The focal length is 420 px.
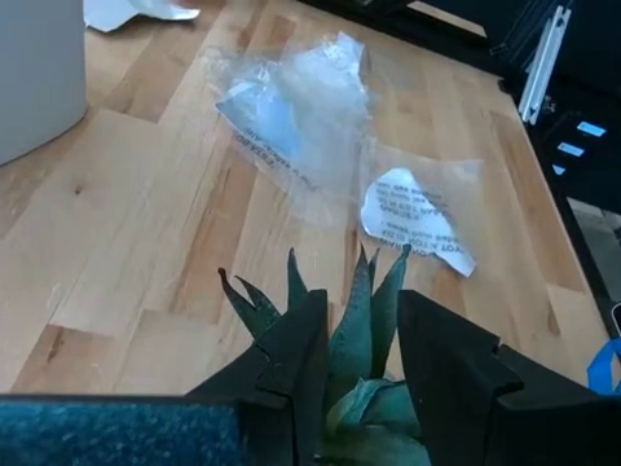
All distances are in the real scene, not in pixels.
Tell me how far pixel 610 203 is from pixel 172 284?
2252 mm

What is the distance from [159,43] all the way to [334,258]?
27.9 cm

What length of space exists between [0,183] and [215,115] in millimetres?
166

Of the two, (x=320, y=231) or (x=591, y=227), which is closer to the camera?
(x=320, y=231)

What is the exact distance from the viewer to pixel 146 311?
241mm

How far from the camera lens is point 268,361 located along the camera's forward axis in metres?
0.067

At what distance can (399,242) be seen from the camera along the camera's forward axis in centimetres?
33.5

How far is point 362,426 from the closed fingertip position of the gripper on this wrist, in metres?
0.055

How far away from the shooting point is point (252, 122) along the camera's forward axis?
1.179 ft

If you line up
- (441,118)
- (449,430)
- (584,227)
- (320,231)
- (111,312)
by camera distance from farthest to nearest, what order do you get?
(584,227) > (441,118) > (320,231) > (111,312) > (449,430)

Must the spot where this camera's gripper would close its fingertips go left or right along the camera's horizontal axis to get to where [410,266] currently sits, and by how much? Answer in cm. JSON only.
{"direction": "right", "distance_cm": 6.5}

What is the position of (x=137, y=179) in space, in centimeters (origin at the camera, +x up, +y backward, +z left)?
(3.8, -29.8, 12.2)

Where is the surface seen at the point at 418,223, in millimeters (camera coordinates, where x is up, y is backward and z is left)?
(8, -355, -92)

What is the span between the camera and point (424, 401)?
0.083 metres

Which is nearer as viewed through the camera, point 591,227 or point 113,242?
point 113,242

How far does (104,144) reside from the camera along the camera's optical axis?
1.011 ft

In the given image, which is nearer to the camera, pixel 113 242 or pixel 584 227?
pixel 113 242

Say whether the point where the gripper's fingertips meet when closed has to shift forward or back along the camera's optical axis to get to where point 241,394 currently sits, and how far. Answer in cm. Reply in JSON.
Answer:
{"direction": "back", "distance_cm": 5.1}

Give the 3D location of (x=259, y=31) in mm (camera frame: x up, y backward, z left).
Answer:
(230, -479, 58)

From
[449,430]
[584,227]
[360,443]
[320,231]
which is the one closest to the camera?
[449,430]

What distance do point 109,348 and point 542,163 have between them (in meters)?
0.492

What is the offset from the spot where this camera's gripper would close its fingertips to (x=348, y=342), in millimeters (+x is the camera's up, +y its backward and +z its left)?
(-20, -42, -1)

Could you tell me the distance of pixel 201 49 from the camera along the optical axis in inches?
16.58

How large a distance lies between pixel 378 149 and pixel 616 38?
1.591ft

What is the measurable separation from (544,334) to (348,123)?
25.5 centimetres

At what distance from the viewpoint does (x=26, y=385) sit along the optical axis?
7.94 inches

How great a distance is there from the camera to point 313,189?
1.131ft
